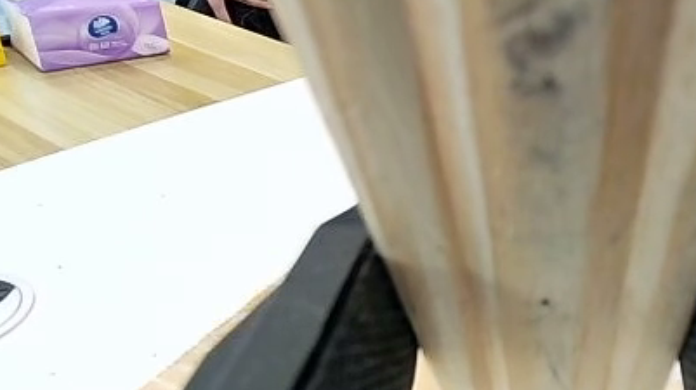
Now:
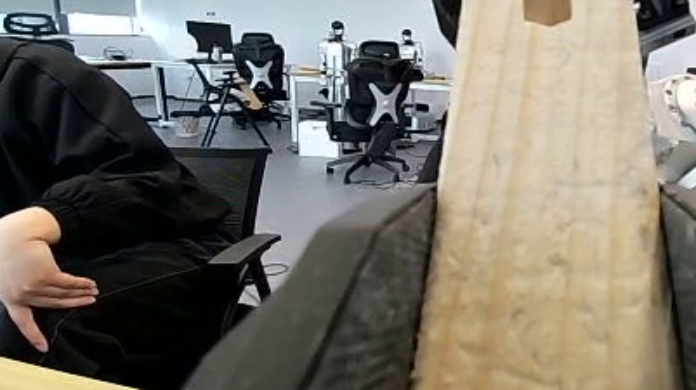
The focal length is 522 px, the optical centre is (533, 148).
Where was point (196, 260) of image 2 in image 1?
out of view
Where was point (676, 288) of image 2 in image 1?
on the gripper
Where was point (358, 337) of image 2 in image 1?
on the gripper
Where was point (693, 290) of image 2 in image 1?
on the gripper
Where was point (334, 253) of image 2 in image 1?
on the gripper
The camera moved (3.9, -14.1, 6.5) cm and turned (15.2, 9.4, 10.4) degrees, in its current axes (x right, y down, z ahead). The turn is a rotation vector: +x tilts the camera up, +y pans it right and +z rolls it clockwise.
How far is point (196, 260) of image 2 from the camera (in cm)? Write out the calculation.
Same point in image 1: out of view, so can't triangulate
Depth by eye ≈ 97.1 cm
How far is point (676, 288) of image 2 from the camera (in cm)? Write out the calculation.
Same point in image 1: it moves with the camera, so can't triangulate
Depth by eye ≈ 8.3 cm
